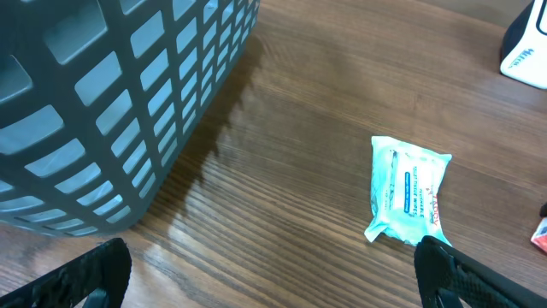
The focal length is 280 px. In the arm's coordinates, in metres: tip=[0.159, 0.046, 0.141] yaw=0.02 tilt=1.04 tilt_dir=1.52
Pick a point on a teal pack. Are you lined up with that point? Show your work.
Teal pack: at (408, 190)
Spot straight below the gripper: (248, 300)
Offset right in the image ≈ 0.142 m
Offset up in the image ≈ 0.090 m
Image right, in the arm's axes = (cos(yaw), sin(yaw)) = (cos(0.02), sin(0.02)) = (1.000, 0.020)
Image up, in the arm's axes = (-sin(yaw), cos(yaw)) = (-0.020, 1.000)
Move = offset right * image right + offset up * image up = 0.142 * (1.000, 0.020) + 0.090 * (-0.020, 1.000) = (0.140, 0.093) m
Target = tip + move = (0.159, 0.046) + (0.140, 0.093) = (0.299, 0.139) m
Distance to move = sqrt(0.140^2 + 0.093^2) = 0.168 m
Lined up (within 0.02 m)? 0.168 >= 0.02, so no
